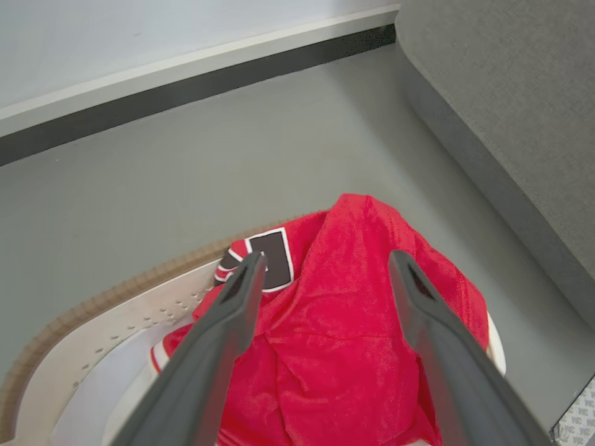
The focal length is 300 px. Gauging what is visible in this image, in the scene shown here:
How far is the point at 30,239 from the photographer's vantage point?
364 millimetres

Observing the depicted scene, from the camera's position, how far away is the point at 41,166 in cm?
40.4

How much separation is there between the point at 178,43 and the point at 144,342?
1.160 feet

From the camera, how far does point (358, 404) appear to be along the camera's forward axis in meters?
0.236

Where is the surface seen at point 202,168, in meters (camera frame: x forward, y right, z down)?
(0.422, -0.128, -0.074)

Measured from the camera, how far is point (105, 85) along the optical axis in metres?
0.379

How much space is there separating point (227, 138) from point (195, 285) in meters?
0.274

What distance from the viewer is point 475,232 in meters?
0.413

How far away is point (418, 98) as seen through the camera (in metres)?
0.416

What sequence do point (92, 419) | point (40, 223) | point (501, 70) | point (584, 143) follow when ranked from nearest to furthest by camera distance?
point (92, 419), point (584, 143), point (501, 70), point (40, 223)

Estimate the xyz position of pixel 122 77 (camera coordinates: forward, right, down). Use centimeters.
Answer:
(38.6, -21.3, -17.9)

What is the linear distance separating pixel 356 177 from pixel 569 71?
0.256m

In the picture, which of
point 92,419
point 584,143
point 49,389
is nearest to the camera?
point 49,389

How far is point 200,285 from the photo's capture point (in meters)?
0.234

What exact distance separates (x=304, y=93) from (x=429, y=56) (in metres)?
0.201

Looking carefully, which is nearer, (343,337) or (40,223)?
(343,337)

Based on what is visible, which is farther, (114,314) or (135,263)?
(135,263)

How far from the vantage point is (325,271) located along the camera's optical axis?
0.727ft

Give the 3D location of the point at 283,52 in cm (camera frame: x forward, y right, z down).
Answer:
(47.1, -2.0, -26.0)

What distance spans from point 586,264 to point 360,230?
0.266m

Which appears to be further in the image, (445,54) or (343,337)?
(445,54)

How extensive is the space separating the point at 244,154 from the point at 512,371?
0.448m

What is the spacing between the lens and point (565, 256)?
0.309 metres
